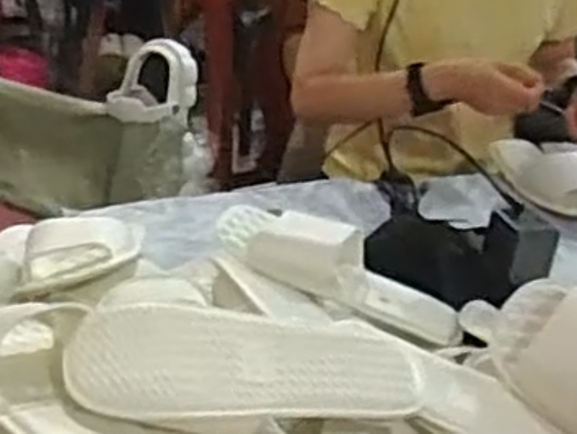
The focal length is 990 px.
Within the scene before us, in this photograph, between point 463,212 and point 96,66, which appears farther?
point 96,66

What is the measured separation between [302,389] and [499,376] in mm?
167

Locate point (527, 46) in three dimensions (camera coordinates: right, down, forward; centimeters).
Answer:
(32.0, -23.0, 134.5)

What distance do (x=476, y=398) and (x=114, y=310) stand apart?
27.5cm

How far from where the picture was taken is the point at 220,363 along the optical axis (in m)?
0.705

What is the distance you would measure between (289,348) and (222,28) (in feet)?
3.020

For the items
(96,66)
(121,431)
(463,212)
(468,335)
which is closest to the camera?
(121,431)

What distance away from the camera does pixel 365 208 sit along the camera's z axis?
1.144 metres

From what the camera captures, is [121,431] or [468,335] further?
[468,335]

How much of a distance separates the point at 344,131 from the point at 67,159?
0.398m

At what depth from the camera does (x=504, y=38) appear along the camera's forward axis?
1325 millimetres

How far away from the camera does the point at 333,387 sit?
700 millimetres

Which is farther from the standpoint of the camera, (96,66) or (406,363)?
(96,66)

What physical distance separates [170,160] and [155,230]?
0.225 m

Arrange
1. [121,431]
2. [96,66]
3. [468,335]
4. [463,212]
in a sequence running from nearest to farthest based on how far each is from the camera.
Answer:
[121,431] → [468,335] → [463,212] → [96,66]

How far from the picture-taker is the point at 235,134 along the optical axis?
1572 millimetres

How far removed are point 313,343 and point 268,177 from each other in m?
0.876

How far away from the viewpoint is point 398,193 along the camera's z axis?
1.172 m

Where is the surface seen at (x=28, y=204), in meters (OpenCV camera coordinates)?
(-0.281, -0.013, 1.063)

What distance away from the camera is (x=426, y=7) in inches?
51.41

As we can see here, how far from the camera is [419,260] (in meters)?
1.020

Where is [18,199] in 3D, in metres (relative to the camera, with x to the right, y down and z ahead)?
(-0.293, -0.019, 1.067)

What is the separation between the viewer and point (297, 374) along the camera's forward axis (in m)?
0.703
